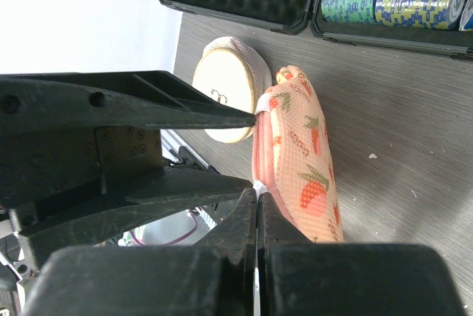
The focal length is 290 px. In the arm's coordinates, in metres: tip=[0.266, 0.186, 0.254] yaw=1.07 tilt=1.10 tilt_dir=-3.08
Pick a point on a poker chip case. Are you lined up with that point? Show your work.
Poker chip case: pixel (284, 16)
Spot straight below the gripper: (285, 192)
Error right in the image ~ -0.143 m
Error up in the image ~ 0.202 m
Image right, in the arm's axes = (cos(yaw), sin(yaw)) = (cos(1.07), sin(1.07)) = (0.480, 0.877)
Image up, in the arm's axes = (-sin(yaw), cos(yaw)) = (-0.877, 0.480)
Move = error right * image right + error up * image up = -0.143 * (0.480, 0.877) + 0.202 * (-0.877, 0.480) = (-0.246, -0.028) m
Goal = tip + move = (0.266, 0.186) + (-0.246, -0.028) = (0.020, 0.158) m
Distance to move = sqrt((-0.246)**2 + (-0.028)**2) = 0.248 m
Lined up (within 0.02 m)? 0.248 >= 0.02, so no
